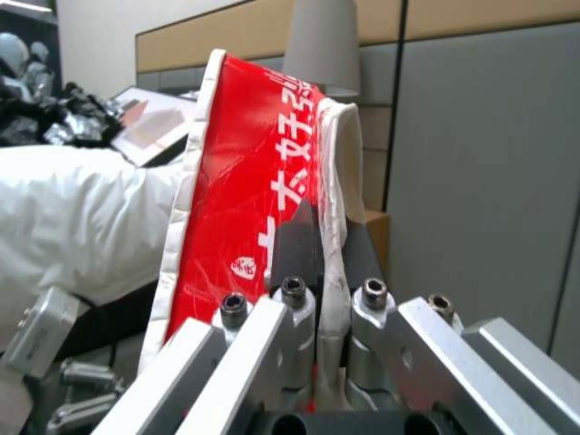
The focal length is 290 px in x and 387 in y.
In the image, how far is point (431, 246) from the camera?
3.502 feet

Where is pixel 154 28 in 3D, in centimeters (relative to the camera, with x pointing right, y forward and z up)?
(-100.2, 215.8, 105.2)

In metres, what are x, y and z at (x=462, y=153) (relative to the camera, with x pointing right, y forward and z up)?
(0.566, 0.962, 0.162)

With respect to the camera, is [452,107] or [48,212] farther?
[452,107]

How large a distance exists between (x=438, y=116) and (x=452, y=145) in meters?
0.09

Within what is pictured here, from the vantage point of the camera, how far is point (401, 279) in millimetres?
1162

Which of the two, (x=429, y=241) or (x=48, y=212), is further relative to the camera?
(x=429, y=241)

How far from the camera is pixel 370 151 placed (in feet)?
3.85

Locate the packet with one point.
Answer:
(248, 200)

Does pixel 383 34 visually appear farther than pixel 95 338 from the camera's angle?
Yes

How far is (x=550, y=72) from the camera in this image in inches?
31.20

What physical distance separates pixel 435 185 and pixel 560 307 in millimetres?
434

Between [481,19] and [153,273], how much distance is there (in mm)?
1117

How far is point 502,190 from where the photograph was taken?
90.1cm

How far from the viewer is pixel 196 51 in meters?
1.86

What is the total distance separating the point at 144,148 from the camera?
3.258 ft

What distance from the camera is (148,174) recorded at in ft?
2.77

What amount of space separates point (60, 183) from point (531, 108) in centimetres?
124.0
